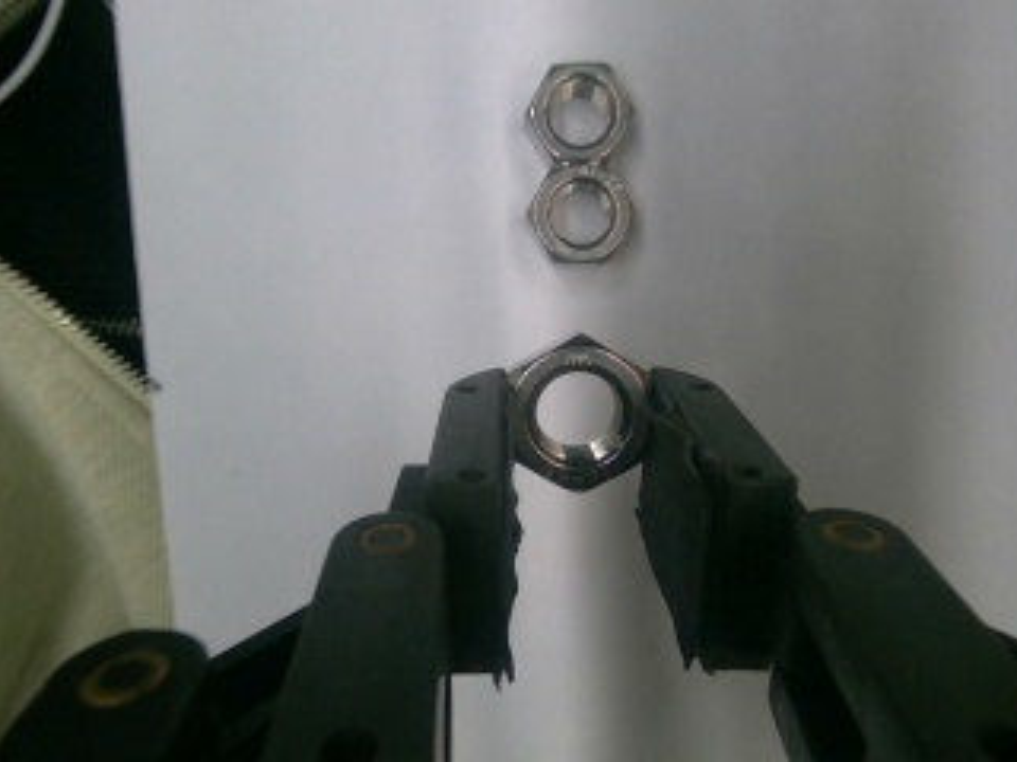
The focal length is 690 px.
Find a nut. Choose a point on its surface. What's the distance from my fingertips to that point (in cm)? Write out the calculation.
Where the fingertips would meet: at (571, 421), depth ≈ 11.2 cm
Nut: at (586, 465), depth ≈ 11.0 cm
Ahead = object depth - fingertip depth = 11.0 - 11.2 = -0.2 cm
Right of the fingertips ≈ 0.2 cm
Down from the fingertips ≈ 0.7 cm
Straight-line distance = sqrt(ahead^2 + right^2 + down^2) = sqrt((-0.2)^2 + 0.2^2 + 0.7^2) = 0.8 cm
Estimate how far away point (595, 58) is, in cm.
15.4
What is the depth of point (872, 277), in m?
0.157
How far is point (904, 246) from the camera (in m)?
0.157
